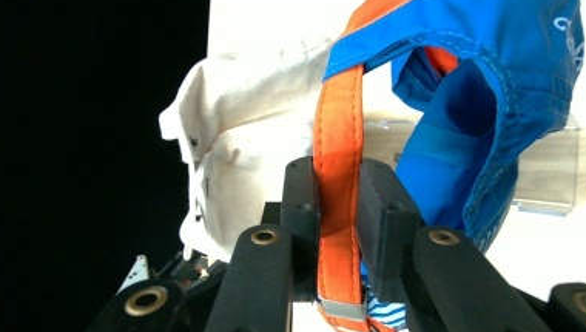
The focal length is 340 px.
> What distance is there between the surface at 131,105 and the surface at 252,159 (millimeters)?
approx. 1081mm
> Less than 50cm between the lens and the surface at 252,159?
yes
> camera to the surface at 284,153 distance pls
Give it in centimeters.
approx. 22.4cm
